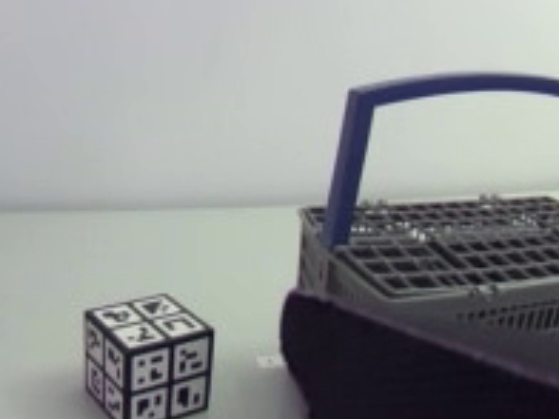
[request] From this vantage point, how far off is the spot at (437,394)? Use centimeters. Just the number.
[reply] 7.5
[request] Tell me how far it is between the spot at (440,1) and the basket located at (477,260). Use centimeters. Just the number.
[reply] 59.1
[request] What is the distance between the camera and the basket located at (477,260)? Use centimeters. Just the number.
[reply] 36.3
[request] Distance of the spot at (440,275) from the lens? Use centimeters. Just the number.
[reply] 33.8
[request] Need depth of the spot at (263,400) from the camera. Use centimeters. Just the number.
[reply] 42.3
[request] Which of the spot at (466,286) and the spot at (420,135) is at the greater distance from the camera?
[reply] spot at (420,135)
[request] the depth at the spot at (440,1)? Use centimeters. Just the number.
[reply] 85.3
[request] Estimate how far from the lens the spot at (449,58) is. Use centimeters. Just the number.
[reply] 88.3
